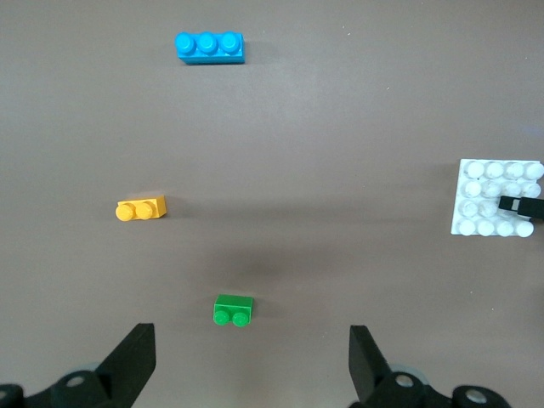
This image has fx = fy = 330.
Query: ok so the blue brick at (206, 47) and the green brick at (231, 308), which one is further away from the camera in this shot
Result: green brick
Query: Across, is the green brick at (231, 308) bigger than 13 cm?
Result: no
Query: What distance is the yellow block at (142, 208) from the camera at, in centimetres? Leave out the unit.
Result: 50.7
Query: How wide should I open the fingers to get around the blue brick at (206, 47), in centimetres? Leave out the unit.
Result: 4.4
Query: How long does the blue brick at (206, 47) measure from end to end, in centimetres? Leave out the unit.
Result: 9.5
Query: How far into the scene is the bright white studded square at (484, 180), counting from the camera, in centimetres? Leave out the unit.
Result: 53.6
